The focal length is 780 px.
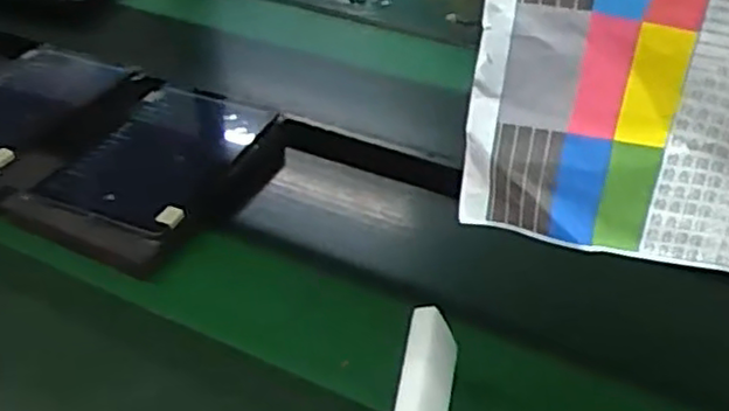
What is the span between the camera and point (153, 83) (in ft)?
3.03

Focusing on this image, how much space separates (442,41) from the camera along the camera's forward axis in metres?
1.12

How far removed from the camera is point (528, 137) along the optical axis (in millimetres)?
395

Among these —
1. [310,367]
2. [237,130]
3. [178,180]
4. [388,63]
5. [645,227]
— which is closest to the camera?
[645,227]

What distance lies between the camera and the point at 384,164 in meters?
0.89

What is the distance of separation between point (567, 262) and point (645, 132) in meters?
0.47

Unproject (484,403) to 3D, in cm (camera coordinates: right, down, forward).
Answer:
(9.8, 16.2, 63.7)

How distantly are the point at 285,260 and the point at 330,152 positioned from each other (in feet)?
0.67

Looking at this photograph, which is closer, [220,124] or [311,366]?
[311,366]

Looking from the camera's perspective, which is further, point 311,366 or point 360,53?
point 360,53

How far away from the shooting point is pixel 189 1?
1135 millimetres

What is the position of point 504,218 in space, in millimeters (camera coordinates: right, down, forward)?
(75, 7, 416)

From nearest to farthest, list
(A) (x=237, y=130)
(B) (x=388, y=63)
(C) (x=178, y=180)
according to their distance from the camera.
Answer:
(C) (x=178, y=180)
(A) (x=237, y=130)
(B) (x=388, y=63)

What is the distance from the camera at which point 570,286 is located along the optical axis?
806 mm

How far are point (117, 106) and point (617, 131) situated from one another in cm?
63.4

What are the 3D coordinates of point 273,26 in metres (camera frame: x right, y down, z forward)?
(-0.131, -0.259, 1.123)

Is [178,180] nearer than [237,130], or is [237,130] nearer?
[178,180]

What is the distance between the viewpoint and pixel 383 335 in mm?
674

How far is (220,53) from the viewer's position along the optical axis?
108.0 centimetres

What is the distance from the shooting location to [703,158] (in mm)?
385

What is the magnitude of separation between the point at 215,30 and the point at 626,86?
818mm

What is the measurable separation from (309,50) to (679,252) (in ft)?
2.50

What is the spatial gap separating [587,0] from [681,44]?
4.7cm
